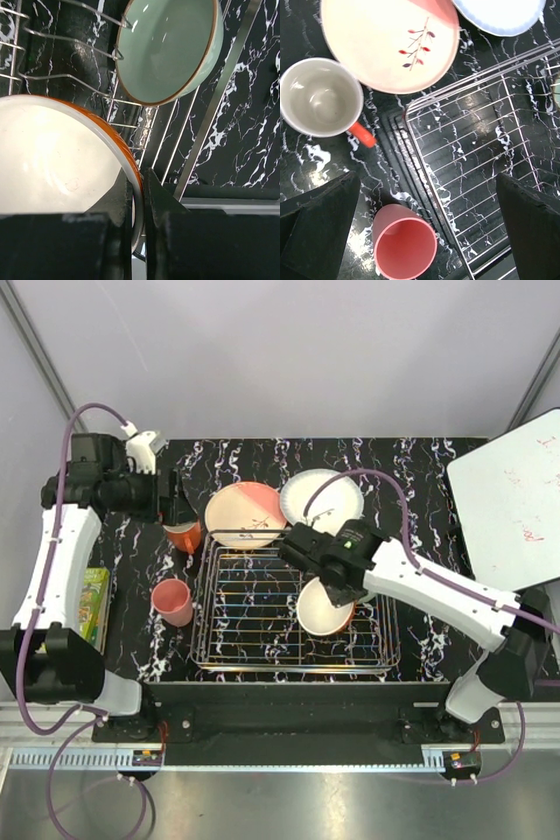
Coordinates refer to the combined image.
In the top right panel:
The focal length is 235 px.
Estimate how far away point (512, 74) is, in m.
0.45
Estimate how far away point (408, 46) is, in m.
0.37
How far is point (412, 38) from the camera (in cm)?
36.8
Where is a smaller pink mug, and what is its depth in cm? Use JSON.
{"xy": [403, 249], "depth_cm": 33.4}
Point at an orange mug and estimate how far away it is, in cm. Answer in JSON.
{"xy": [319, 96], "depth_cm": 32.6}
